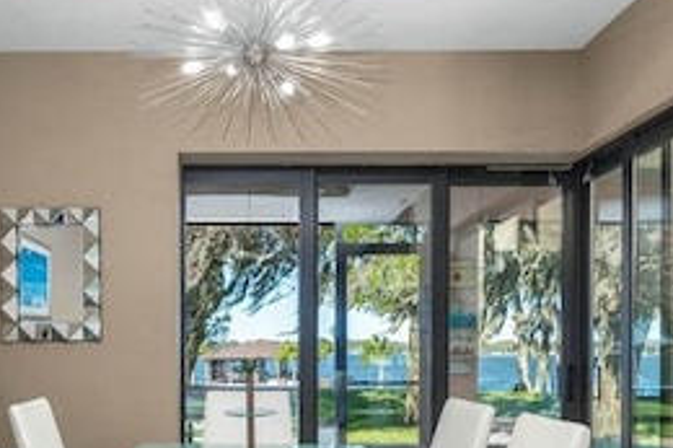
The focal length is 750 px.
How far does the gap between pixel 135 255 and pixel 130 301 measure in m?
0.28

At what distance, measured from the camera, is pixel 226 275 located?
16.3ft

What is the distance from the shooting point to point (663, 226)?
13.7ft

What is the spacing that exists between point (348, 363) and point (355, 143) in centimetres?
142

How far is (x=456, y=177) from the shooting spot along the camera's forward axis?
5.21m

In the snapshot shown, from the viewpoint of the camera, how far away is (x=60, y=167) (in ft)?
14.6

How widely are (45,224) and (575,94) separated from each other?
330 cm

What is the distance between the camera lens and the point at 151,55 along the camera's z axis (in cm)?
456

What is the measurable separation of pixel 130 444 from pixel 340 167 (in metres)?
2.24

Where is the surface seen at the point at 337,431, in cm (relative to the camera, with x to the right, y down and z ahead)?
(0, 138, 486)

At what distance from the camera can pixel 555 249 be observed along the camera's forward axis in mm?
5162

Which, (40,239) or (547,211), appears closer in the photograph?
(40,239)

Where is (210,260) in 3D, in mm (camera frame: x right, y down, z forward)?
(-859, 252, 4969)

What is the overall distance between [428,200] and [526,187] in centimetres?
65

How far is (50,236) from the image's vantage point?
438cm

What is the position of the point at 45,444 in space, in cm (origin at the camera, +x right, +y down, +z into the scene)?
(-110, 82, 260)

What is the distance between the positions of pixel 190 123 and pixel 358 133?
101cm

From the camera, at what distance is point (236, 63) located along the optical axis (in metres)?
2.91

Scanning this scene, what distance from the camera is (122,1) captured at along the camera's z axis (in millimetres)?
3932
